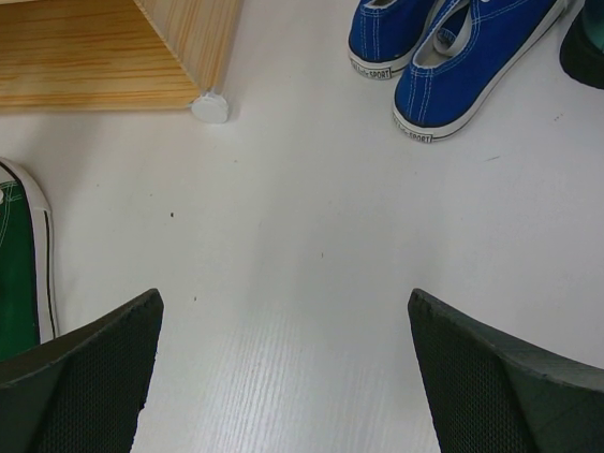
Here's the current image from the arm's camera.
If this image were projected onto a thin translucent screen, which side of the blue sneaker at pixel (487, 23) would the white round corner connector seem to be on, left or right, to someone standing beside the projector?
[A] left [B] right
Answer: [A]
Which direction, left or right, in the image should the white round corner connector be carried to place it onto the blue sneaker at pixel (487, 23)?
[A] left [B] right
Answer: [B]
